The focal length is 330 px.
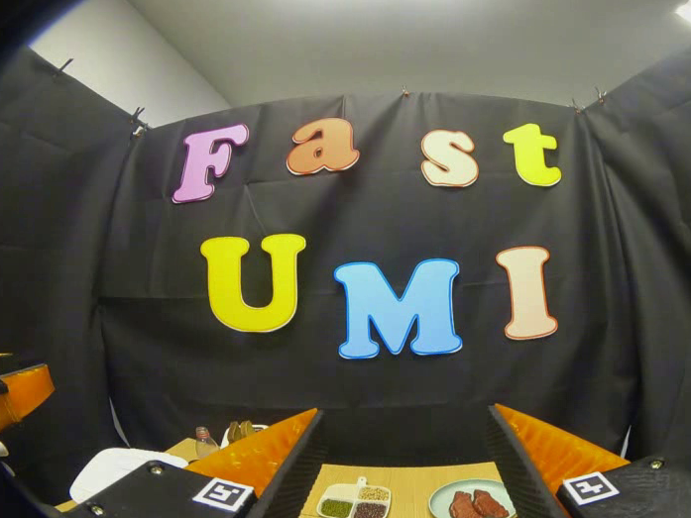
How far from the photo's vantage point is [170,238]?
3.112 feet

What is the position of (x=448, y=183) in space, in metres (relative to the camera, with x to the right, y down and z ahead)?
(0.301, -0.261, 0.903)

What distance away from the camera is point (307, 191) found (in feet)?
3.064

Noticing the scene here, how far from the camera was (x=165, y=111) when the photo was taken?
64.40 inches

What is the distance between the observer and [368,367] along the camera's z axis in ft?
2.674

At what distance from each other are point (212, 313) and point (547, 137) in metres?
1.305

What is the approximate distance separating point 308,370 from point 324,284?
0.900ft

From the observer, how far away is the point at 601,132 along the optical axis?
81.3cm

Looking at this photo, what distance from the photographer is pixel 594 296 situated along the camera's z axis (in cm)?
72.4

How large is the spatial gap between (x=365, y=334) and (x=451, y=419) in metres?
0.370

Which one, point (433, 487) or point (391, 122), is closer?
point (433, 487)

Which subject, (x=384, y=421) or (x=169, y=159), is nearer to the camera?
(x=384, y=421)

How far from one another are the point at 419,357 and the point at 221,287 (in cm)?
60.7

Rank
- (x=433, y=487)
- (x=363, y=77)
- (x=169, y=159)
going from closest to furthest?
(x=433, y=487) → (x=169, y=159) → (x=363, y=77)

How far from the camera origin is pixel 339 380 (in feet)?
2.677

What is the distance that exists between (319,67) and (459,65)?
3.037 ft

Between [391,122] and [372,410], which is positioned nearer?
[372,410]

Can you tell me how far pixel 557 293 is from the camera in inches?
29.94

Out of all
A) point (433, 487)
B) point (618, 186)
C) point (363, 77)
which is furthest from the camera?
point (363, 77)

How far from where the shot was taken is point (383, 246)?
0.882m

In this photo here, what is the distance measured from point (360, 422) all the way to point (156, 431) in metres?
0.729

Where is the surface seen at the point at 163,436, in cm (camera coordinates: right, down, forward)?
(-67.0, 65.4, 79.9)

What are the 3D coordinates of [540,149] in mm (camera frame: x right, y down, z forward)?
(653, -453, 900)
